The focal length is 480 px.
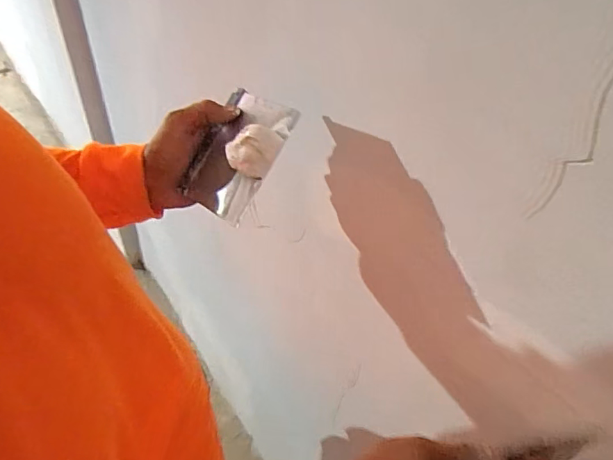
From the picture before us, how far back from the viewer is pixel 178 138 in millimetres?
451

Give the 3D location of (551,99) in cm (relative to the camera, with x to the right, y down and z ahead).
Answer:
(15.3, -8.2, 29.8)

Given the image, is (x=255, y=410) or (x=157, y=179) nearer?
(x=157, y=179)

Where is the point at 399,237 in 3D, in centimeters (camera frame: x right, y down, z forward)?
(8.9, 0.7, 45.4)

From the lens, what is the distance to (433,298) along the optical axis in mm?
450

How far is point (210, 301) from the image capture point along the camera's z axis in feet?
3.348

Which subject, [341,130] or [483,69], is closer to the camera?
[483,69]

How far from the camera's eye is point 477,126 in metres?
0.351

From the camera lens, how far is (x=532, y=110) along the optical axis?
1.023ft

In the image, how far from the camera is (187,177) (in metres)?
0.468

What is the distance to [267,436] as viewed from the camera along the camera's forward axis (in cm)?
119.0

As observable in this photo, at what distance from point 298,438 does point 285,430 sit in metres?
0.034

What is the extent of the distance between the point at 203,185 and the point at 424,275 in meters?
0.233

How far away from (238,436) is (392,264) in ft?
3.747

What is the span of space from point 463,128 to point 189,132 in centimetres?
24.8

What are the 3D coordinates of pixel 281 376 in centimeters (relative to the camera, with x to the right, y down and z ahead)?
(-5.4, 31.1, 101.3)

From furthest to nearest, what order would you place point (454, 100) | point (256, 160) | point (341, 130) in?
1. point (341, 130)
2. point (256, 160)
3. point (454, 100)

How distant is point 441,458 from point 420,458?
0.016 metres

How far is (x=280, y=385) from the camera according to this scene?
1.025 metres

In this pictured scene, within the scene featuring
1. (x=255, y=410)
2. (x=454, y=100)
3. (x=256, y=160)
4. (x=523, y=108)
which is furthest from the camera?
(x=255, y=410)

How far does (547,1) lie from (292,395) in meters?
0.911

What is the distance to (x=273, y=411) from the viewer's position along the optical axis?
1.073 meters
